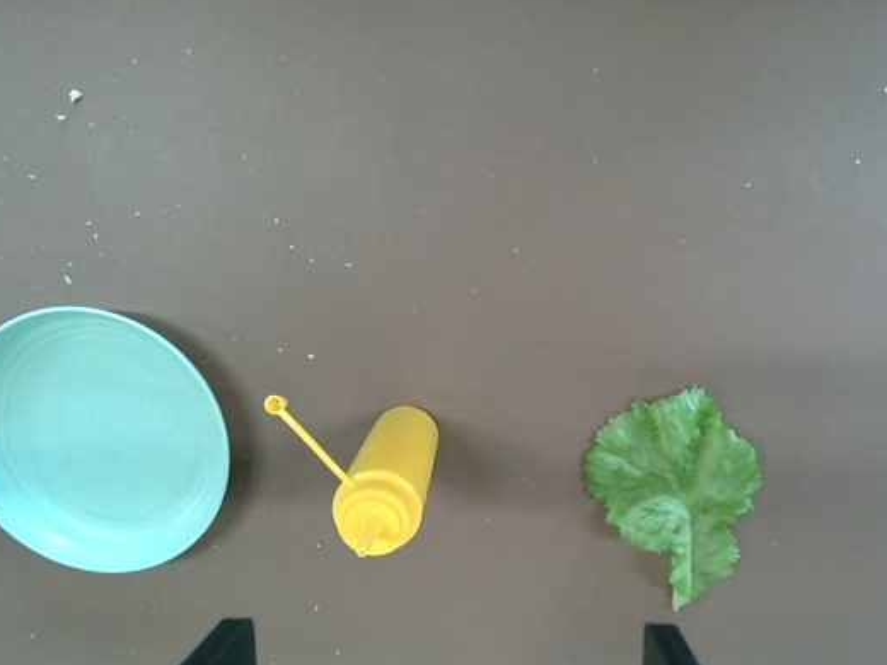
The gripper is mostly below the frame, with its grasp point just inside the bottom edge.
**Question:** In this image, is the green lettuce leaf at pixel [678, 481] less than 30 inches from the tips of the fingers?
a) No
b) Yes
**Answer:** b

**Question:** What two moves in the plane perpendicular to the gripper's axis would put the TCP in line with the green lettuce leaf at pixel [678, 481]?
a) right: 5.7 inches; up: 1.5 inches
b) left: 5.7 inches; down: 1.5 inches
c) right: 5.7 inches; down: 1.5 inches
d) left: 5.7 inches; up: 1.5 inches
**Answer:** c

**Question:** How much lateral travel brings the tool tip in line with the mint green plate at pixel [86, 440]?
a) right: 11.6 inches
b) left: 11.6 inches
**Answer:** b

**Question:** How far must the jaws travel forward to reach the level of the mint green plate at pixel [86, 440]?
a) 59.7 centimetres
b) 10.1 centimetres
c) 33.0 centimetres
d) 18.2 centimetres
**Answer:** c

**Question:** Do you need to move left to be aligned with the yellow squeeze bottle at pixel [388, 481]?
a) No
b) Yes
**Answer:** b

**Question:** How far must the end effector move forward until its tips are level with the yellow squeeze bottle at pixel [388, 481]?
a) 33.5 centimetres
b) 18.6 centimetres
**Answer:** b

